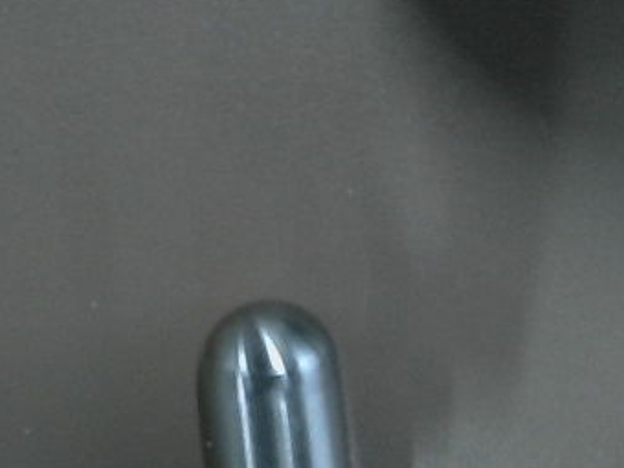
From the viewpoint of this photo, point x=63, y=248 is 0.162 m away.
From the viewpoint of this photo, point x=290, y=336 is 0.154 m away.
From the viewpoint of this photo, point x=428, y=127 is 0.166 m away.
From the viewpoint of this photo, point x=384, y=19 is 0.160 m away.
